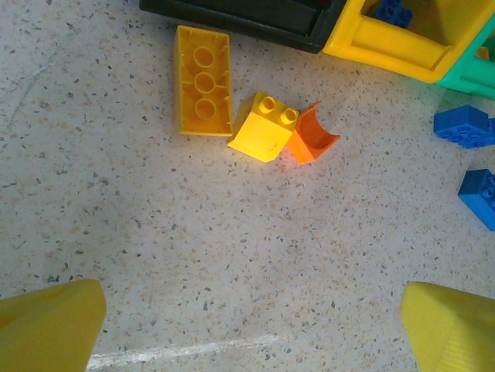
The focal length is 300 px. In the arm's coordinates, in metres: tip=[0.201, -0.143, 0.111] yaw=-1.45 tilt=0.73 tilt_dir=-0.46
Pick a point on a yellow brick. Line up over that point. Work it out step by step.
Yellow brick: pixel (265, 122)
Going straight down, the gripper lands at: (179, 258)
Offset right in the picture ≈ 0.043 m
Offset up in the picture ≈ 0.083 m
Picture right, in the arm's axes = (cos(yaw), sin(yaw)) = (cos(-1.45), sin(-1.45)) = (0.121, -0.993)
Picture up, in the arm's axes = (-sin(yaw), cos(yaw)) = (0.993, 0.121)
Move = offset right · picture right + offset up · picture up = 0.043 · (0.121, -0.993) + 0.083 · (0.993, 0.121) = (0.088, -0.033) m
Goal = tip + move = (0.201, -0.143) + (0.088, -0.033) = (0.289, -0.176) m
Distance to move = √(0.088² + (-0.033)²) = 0.094 m
Lined up before moving (within 0.02 m)? 0.094 ≥ 0.02, so no
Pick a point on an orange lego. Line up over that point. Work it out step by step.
Orange lego: pixel (310, 141)
Going straight down, the gripper lands at: (179, 258)
Offset right in the picture ≈ 0.086 m
Offset up in the picture ≈ 0.079 m
Picture right, in the arm's axes = (cos(yaw), sin(yaw)) = (cos(-1.45), sin(-1.45)) = (0.121, -0.993)
Picture up, in the arm's axes = (-sin(yaw), cos(yaw)) = (0.993, 0.121)
Move = offset right · picture right + offset up · picture up = 0.086 · (0.121, -0.993) + 0.079 · (0.993, 0.121) = (0.089, -0.076) m
Goal = tip + move = (0.201, -0.143) + (0.089, -0.076) = (0.290, -0.219) m
Distance to move = √(0.089² + (-0.076)²) = 0.117 m
Lined up before moving (within 0.02 m)? 0.117 ≥ 0.02, so no
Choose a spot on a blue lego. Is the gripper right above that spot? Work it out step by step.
Blue lego: pixel (465, 125)
Going straight down, the gripper lands at: (179, 258)
Offset right in the picture ≈ 0.245 m
Offset up in the picture ≈ 0.108 m
Picture right, in the arm's axes = (cos(yaw), sin(yaw)) = (cos(-1.45), sin(-1.45)) = (0.121, -0.993)
Picture up, in the arm's axes = (-sin(yaw), cos(yaw)) = (0.993, 0.121)
Move = offset right · picture right + offset up · picture up = 0.245 · (0.121, -0.993) + 0.108 · (0.993, 0.121) = (0.137, -0.230) m
Goal = tip + move = (0.201, -0.143) + (0.137, -0.230) = (0.338, -0.373) m
Distance to move = √(0.137² + (-0.230)²) = 0.268 m
Lined up (within 0.02 m)? 0.268 ≥ 0.02, so no
